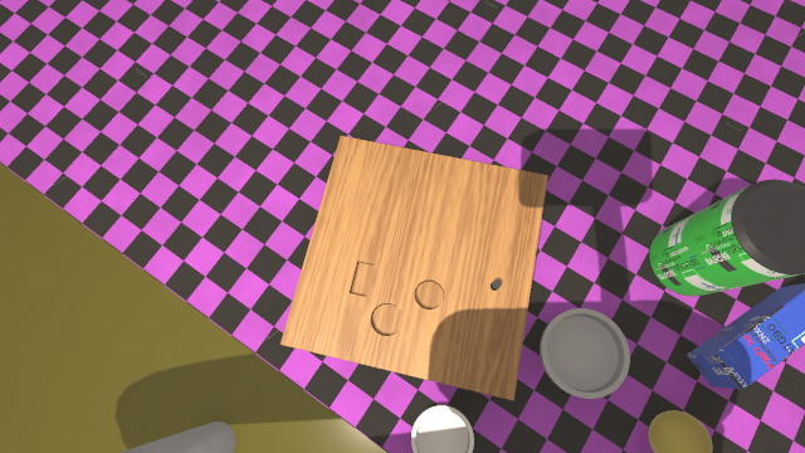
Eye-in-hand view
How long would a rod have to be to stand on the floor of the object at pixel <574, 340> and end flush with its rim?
10 mm
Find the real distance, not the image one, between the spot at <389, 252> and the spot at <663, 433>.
258 mm
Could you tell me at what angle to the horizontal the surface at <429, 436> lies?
0 degrees
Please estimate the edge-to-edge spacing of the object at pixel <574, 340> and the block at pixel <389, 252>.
18 mm
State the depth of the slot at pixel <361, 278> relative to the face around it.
7 mm
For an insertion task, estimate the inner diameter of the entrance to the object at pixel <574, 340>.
65 mm
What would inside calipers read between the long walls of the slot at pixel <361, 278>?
14 mm
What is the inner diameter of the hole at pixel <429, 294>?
26 mm
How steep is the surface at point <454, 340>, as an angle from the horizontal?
0 degrees
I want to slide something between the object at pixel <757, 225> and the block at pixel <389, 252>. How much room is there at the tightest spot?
104 mm
